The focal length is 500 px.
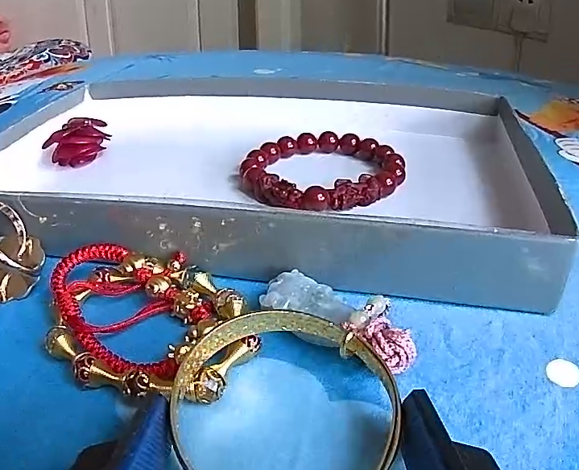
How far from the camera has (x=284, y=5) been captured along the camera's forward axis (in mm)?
808

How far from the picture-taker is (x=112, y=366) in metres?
0.139

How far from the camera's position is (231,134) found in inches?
11.88

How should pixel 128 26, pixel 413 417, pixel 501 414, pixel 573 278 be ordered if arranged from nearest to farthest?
1. pixel 413 417
2. pixel 501 414
3. pixel 573 278
4. pixel 128 26

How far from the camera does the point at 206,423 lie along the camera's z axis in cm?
12.8

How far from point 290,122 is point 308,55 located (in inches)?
9.68

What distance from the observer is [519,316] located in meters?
0.162

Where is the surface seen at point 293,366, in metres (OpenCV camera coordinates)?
(0.001, 0.039, 0.146)

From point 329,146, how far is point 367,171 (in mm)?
30

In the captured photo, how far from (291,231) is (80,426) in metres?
0.091

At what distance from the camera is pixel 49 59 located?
0.747 m

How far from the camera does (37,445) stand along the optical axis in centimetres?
11.9

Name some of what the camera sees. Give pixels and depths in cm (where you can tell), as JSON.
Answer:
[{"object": "red cord bracelet", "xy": [113, 314]}, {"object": "gold bangle", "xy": [287, 418]}, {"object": "red bead bracelet", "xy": [323, 169]}, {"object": "grey tray", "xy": [283, 233], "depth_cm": 16.6}]

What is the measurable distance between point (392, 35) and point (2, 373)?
0.835 meters

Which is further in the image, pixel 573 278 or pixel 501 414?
pixel 573 278

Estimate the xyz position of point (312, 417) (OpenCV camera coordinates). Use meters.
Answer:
(0.006, 0.050, 0.130)

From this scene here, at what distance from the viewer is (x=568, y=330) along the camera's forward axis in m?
0.155

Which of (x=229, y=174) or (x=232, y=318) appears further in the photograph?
(x=229, y=174)
